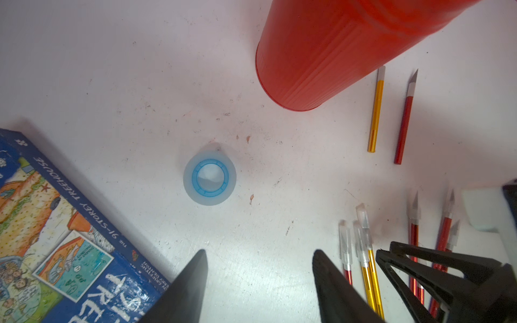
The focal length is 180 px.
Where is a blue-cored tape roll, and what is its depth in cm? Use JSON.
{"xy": [209, 175], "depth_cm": 19.1}
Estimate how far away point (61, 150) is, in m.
0.164
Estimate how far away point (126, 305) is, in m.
0.149
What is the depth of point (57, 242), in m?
0.141
